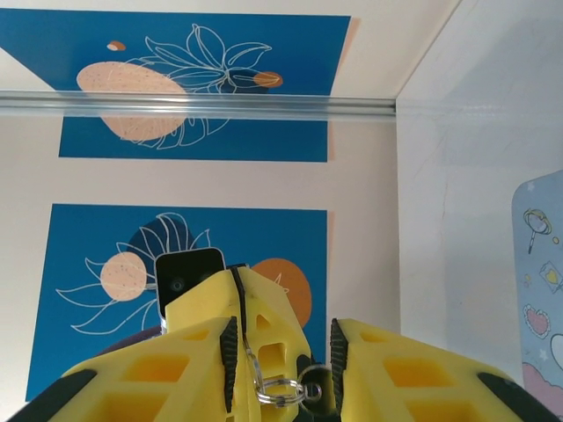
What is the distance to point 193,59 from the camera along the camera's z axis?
63.8 centimetres

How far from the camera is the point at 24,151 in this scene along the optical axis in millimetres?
795

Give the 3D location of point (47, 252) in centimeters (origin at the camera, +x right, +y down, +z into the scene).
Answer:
(-51.6, 9.3, 75.9)

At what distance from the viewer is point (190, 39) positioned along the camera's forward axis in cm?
58.1

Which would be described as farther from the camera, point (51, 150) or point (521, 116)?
point (51, 150)

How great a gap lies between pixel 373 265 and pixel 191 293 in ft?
2.126

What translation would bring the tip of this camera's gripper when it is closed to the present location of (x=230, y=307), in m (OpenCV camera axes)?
(-0.017, -0.002, 0.018)

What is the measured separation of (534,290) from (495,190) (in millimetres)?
193

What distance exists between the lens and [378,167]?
0.762 meters

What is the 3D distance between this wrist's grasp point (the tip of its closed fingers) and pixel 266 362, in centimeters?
3.6

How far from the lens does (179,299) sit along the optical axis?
0.428ft

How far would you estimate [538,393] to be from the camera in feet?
0.609

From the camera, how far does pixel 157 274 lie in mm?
204

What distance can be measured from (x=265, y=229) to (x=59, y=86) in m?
0.557

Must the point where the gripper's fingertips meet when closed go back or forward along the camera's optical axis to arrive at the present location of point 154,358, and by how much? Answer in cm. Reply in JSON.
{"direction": "back", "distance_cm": 2.2}

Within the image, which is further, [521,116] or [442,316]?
[442,316]

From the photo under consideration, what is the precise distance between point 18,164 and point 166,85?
1.318ft

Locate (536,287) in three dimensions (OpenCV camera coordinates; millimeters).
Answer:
(142, 42, 189)

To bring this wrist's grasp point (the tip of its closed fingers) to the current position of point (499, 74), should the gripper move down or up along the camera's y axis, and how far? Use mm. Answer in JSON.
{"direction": "up", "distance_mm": 175}

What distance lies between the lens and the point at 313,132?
78.2 centimetres

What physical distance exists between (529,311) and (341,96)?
64.2cm

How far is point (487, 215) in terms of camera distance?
366 millimetres

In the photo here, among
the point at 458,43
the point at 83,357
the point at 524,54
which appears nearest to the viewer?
the point at 524,54

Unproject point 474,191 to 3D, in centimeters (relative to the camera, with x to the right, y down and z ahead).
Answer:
(22.3, -2.3, 39.4)

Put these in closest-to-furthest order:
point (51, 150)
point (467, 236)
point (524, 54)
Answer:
point (524, 54) < point (467, 236) < point (51, 150)

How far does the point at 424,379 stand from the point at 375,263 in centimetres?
68.5

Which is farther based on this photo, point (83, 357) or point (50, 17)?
point (83, 357)
